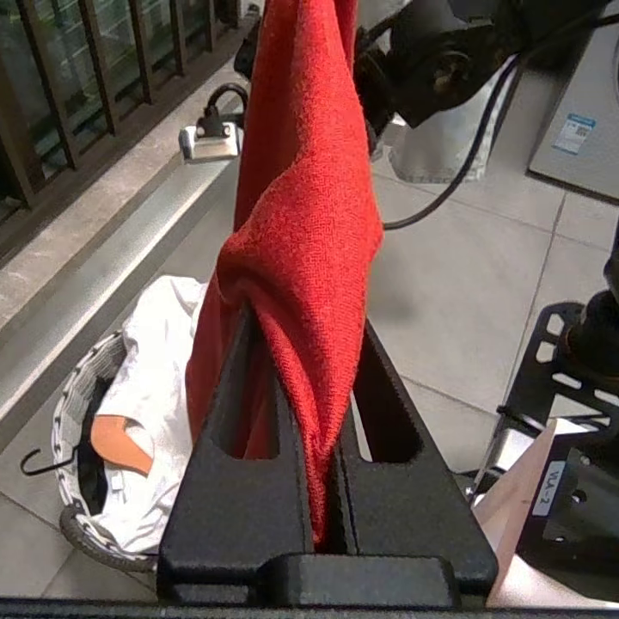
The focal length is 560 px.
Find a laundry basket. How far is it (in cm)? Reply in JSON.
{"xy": [100, 364], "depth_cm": 85.5}
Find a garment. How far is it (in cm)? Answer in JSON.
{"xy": [146, 396], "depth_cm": 80.3}
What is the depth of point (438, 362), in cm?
124.8
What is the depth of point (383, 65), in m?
0.422
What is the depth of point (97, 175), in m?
1.152
